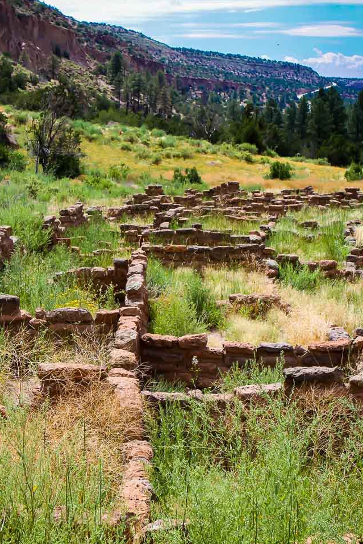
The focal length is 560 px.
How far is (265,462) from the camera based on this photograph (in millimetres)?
3851

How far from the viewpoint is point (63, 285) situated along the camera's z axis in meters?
9.43

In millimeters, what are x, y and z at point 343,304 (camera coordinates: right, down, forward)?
(2749, 548, 9649)

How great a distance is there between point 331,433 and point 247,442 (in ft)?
2.45

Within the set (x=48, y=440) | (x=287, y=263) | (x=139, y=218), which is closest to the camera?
(x=48, y=440)

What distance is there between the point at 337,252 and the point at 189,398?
10.0 m

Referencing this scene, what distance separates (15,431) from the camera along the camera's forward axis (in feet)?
12.9

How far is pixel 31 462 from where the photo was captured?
361 centimetres

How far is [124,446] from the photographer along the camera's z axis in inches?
178

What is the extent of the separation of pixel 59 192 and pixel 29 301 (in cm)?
1188

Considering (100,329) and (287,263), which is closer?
(100,329)

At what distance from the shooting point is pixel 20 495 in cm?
332

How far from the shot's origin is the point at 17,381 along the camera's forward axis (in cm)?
570

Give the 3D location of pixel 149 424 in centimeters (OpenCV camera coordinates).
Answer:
(-29, 139, 509)

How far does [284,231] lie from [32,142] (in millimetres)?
15173

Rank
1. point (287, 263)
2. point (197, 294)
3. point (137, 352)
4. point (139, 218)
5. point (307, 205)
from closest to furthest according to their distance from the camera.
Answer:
1. point (137, 352)
2. point (197, 294)
3. point (287, 263)
4. point (139, 218)
5. point (307, 205)

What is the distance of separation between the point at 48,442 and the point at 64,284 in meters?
5.48

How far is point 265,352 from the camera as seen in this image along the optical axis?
6.70 metres

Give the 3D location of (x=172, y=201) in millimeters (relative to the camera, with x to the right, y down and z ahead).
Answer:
(-318, -2585, 20907)

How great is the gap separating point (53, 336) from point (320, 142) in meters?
60.1

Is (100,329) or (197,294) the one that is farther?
(197,294)

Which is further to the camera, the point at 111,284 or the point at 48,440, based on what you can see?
the point at 111,284

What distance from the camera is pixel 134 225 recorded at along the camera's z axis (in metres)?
15.7
